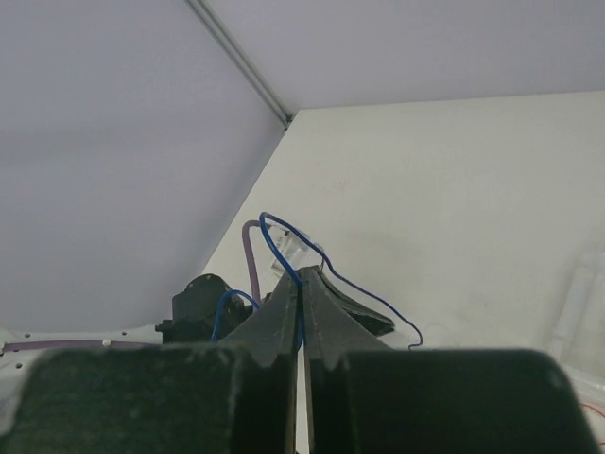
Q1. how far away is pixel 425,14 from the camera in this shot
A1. About 0.617 metres

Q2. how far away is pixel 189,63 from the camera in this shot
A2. About 0.841 metres

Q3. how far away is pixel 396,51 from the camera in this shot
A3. About 0.709 metres

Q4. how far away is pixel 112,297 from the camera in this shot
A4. About 0.815 metres

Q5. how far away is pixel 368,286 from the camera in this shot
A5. About 0.626 metres

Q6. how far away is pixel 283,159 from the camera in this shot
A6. About 0.950 metres

